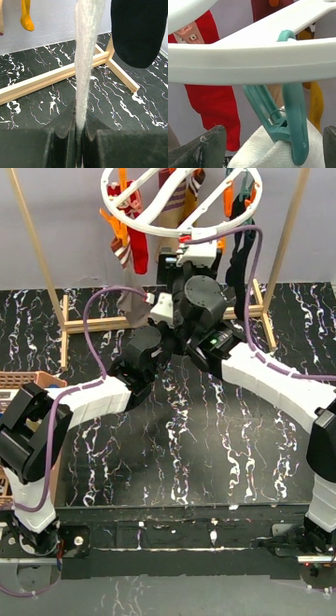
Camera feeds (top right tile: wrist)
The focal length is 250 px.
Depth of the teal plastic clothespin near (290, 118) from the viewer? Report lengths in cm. 12.8 centimeters
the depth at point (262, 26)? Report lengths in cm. 12.5 centimeters
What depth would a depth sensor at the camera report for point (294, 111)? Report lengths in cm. 12.5 centimeters
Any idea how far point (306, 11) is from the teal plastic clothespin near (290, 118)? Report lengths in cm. 6.0 centimeters
